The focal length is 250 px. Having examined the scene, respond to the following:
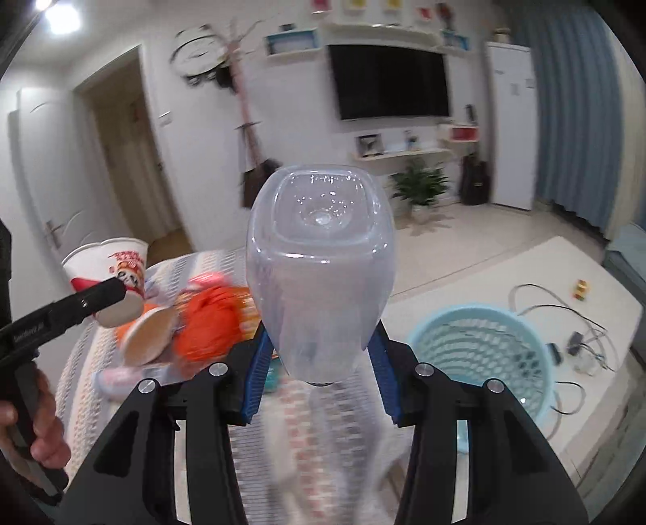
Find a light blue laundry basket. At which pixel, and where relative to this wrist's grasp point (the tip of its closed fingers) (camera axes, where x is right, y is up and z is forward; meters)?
(477,360), offset (0.317, -0.165, 0.283)

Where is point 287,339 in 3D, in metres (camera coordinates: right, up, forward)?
(-0.012, -0.026, 0.081)

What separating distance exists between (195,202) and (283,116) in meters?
0.912

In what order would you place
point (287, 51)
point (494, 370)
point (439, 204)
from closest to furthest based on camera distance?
point (494, 370) → point (287, 51) → point (439, 204)

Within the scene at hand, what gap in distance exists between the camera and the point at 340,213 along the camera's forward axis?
7.0 centimetres

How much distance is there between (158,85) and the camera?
3.737 feet

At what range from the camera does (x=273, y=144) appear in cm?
161.4

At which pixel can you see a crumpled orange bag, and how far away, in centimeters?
[209,323], 26.5 centimeters

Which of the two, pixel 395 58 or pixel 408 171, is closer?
pixel 395 58

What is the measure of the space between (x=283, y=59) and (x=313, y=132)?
2.051 feet

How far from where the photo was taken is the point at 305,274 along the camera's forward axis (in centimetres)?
6.1

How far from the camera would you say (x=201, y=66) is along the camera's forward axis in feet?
3.789

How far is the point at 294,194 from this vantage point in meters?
0.073

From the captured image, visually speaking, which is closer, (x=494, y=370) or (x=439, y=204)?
(x=494, y=370)

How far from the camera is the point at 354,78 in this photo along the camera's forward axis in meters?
1.420

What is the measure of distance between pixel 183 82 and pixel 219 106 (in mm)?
366

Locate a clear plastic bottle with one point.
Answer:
(321, 258)

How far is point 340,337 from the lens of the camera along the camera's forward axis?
80 mm

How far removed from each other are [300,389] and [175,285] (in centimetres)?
33.6

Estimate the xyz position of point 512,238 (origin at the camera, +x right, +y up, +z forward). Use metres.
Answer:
(1.535, 0.198, 1.583)
